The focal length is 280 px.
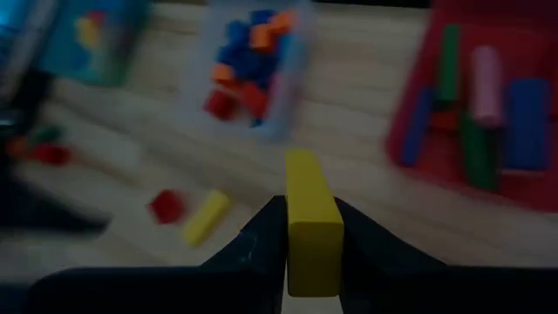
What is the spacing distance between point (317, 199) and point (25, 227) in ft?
0.467

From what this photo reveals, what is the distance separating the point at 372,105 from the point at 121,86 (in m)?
0.409

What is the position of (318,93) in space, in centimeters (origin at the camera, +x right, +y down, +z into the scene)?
(4.3, -7.7, 33.6)

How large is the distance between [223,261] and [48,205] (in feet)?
0.473

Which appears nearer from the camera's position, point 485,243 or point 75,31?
point 485,243

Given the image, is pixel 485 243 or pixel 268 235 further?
pixel 485 243

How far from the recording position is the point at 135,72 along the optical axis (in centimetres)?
46.9

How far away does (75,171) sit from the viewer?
46.9 centimetres

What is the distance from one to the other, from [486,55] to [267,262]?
28.8 cm

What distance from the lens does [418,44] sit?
306 mm

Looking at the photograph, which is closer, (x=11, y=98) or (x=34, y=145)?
(x=34, y=145)

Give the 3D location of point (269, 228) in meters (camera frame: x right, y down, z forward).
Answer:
(-0.003, 0.019, 0.077)

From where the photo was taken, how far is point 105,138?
0.460m

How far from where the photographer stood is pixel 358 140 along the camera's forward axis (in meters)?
0.306

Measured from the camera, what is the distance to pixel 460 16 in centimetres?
28.0

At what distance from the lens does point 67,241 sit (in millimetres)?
438

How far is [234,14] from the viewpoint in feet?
1.359

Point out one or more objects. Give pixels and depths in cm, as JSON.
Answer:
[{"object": "long yellow bar", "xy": [310, 221], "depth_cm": 7.8}, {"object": "red bin", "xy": [536, 200], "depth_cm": 23.5}]
